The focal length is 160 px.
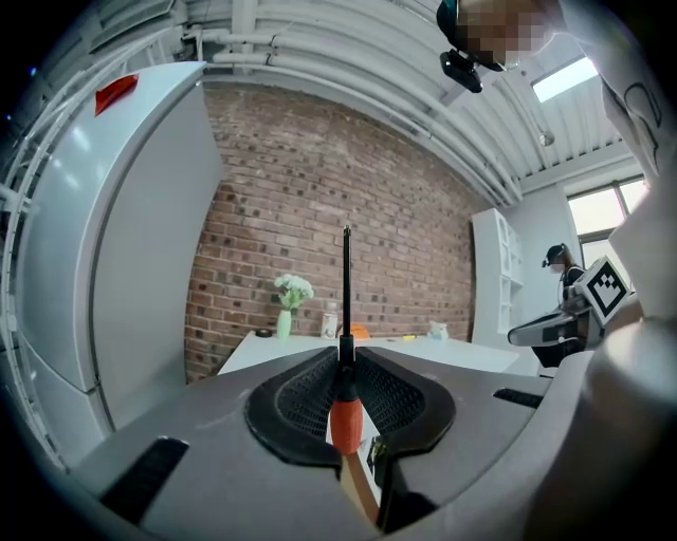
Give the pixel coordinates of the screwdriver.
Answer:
(346,422)

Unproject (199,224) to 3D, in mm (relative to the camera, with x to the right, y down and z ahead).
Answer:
(-628, -198, 545)

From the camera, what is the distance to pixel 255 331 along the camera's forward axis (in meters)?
0.68

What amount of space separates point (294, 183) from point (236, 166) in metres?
0.35

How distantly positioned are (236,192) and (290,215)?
316 millimetres

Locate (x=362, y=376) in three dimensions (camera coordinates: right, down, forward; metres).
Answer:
(0.012, 0.071, 0.094)

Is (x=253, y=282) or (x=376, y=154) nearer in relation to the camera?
(x=253, y=282)

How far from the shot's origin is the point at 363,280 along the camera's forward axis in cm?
91.0

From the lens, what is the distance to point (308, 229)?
821 millimetres

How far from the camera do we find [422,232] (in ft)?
3.69

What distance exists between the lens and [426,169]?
125.6 centimetres

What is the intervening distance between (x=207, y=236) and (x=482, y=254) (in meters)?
2.07

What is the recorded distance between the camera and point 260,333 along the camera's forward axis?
2.011 feet

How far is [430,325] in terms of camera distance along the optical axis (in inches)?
42.27

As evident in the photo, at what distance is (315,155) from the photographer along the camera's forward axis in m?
0.87

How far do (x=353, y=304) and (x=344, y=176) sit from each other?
78.7 cm

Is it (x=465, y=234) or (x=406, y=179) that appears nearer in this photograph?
(x=406, y=179)

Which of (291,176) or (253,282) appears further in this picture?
(291,176)
